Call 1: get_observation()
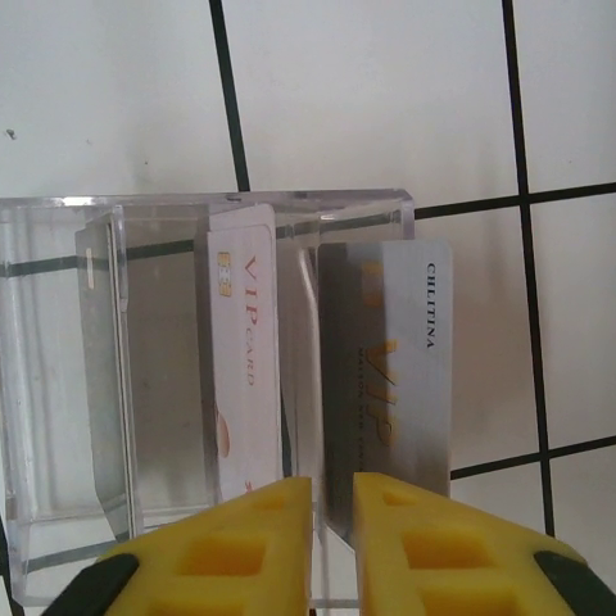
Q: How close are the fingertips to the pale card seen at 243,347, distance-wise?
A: The Euclidean distance from the gripper fingertips to the pale card seen at 243,347 is 4.4 cm.
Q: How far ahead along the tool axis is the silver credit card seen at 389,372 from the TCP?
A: Looking down the gripper's axis, the fingertips are behind the silver credit card seen at 389,372 by 2.2 cm.
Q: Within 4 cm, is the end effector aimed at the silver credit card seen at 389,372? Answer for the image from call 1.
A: Yep.
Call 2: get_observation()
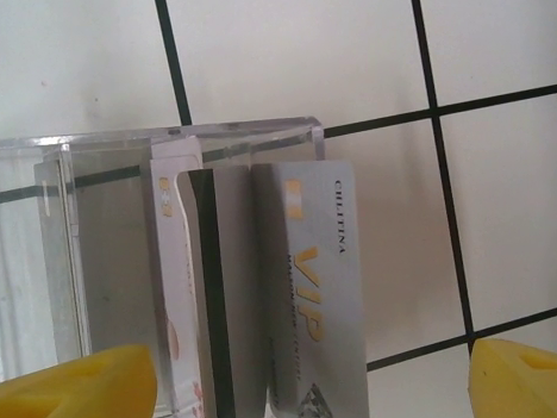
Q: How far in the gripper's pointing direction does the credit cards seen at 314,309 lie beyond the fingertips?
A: To be level with the credit cards seen at 314,309, the gripper must still advance 3.0 cm.
